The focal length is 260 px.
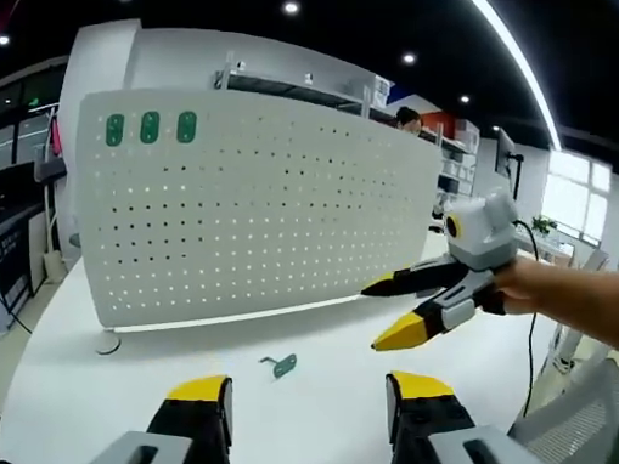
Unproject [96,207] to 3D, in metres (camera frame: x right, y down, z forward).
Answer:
(-0.290, -0.043, 0.262)

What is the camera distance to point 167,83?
2016 mm

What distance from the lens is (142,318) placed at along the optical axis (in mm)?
334

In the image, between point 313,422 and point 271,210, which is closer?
point 313,422

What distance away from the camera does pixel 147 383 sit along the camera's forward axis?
9.50 inches

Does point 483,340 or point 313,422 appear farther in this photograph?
point 483,340

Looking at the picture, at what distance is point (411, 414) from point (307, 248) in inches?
15.26

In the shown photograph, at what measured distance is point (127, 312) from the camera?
319 millimetres

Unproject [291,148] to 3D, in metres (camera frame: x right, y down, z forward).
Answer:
(-0.027, -0.128, 0.380)

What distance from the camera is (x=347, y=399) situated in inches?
10.91

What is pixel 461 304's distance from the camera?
18.5cm

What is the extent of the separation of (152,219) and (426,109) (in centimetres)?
469.3

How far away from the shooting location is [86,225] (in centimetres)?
26.0

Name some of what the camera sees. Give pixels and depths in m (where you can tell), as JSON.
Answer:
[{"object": "white table", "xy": [79, 409]}, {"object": "upright white perforated plate", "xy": [249, 215], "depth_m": 0.381}, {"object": "small green hook", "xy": [279, 365], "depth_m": 0.304}]

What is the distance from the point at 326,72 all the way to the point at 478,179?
3.720 m

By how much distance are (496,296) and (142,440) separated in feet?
1.004

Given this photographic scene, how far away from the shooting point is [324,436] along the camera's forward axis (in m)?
0.217

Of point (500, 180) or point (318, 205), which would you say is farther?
point (500, 180)
